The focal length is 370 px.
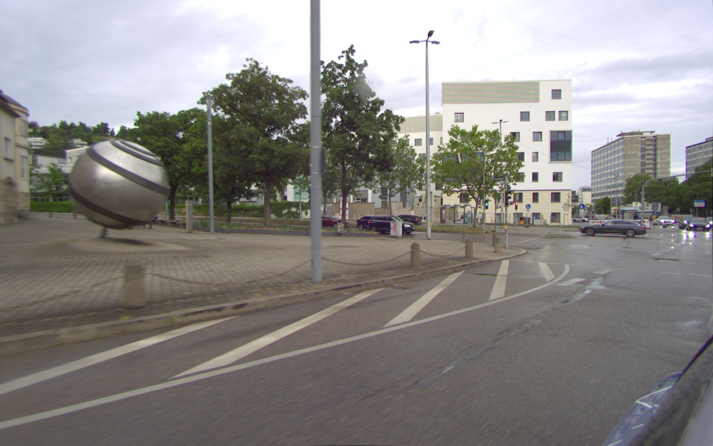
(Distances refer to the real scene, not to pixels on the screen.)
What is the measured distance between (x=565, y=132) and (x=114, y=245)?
76.5 m

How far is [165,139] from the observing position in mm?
31170

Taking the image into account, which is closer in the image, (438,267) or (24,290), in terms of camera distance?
(24,290)

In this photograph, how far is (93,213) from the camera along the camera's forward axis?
39.5ft

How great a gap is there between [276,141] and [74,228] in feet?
42.4

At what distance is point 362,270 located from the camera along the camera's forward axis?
31.3 ft

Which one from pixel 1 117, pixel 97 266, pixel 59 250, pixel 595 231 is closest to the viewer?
pixel 97 266

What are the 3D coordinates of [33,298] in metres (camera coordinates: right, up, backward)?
(-5.10, -1.22, -5.90)

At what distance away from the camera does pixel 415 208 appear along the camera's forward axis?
228ft

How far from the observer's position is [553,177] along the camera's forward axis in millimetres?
69470

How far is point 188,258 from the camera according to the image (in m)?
10.7

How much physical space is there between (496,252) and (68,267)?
1498cm

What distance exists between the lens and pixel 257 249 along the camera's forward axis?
13628 millimetres

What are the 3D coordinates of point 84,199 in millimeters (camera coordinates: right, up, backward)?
(-8440, 574, -11642)

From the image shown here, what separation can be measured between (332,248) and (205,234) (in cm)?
854

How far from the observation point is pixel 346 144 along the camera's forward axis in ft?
80.1

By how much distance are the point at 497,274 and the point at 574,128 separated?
71738 millimetres

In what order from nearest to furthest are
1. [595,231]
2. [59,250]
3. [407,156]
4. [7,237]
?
[59,250] → [7,237] → [595,231] → [407,156]

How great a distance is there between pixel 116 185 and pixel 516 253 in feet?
50.9

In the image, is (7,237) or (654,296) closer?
(654,296)

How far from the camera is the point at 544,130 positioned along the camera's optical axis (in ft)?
228

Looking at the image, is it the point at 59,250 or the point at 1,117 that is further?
the point at 1,117

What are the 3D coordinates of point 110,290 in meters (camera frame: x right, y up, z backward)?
(-4.23, -1.21, -6.46)
